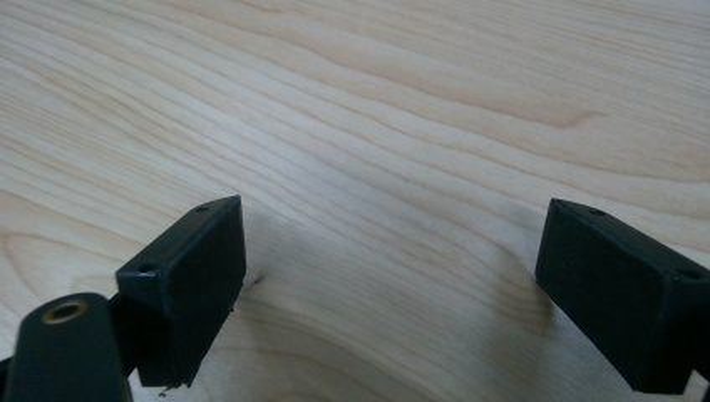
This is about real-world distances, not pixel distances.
Q1. How much is the distance from point (640, 71) to point (228, 190)? Roughly is fine. Say it as you would aloud.
A1. Sixteen centimetres

Q2. From where this photo was taken, how far away is point (74, 225)? Roughly is fine. Say it as you would aloud.
A2. Twelve centimetres

Q3. What's the depth to point (640, 71)? Roughly is fine. Say it as you would aloud.
A3. Fourteen centimetres

Q4. Please report the distance between the lens and point (528, 355). Roughly is fine. Say it as you would aloud.
A4. Ten centimetres

Q5. Work out how far point (315, 54) is from the camera's viewpoint. Roughly is fine. Say it as you would aloud.
A5. Fifteen centimetres

Q6. What distance is point (496, 210) from the camera at? Roughly is fine. Say it as you would aloud.
A6. Twelve centimetres

Q7. Find the distance between point (528, 248) and the camera. Roughly is fine. Say it as you would aloud.
A7. Eleven centimetres

Q8. Estimate the distance between the camera and point (228, 190). Roughly is fine. Say it as you would aloud.
A8. Twelve centimetres

